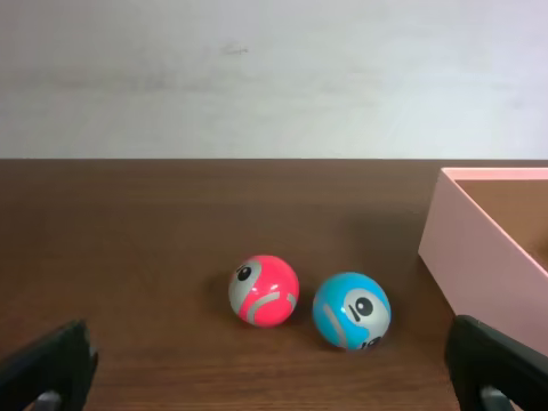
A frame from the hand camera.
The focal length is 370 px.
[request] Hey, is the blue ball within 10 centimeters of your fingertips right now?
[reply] no
